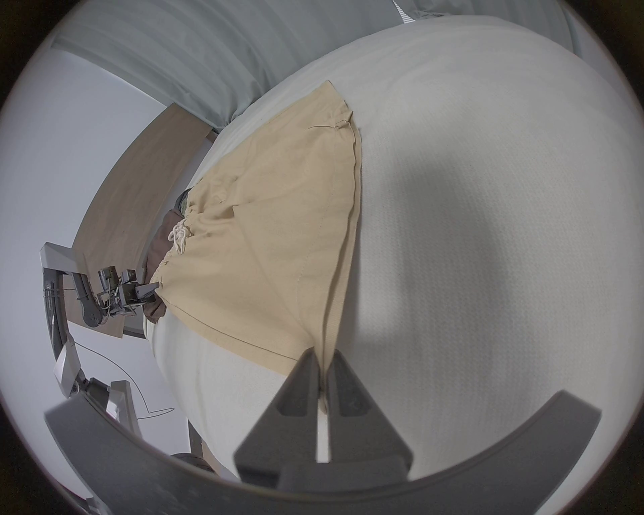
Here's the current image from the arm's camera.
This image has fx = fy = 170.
depth check: the spot at column 270, row 164 vs the spot at column 298, row 118, which is farther The spot at column 298, row 118
Distance from camera: which is greater, the spot at column 245, row 247 or the spot at column 412, row 355? The spot at column 245, row 247
How far off is the spot at column 439, row 349 from whoever took this picture? Approx. 7 cm
what is distance of the spot at column 219, row 209 to the camera Approx. 21 cm
Quick one: depth of the spot at column 464, row 248? Approx. 8 cm
